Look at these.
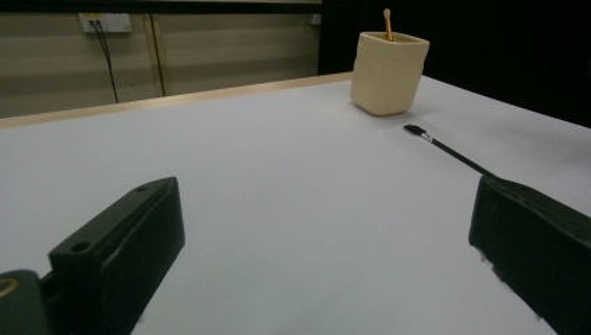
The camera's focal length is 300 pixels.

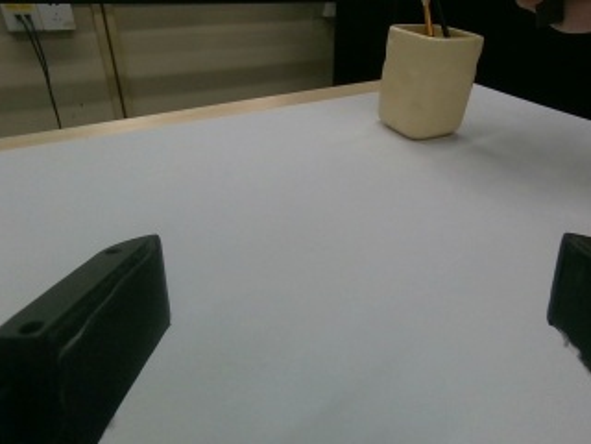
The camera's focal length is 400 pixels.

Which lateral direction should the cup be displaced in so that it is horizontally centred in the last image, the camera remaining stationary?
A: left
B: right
A
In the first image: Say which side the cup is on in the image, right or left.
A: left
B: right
B
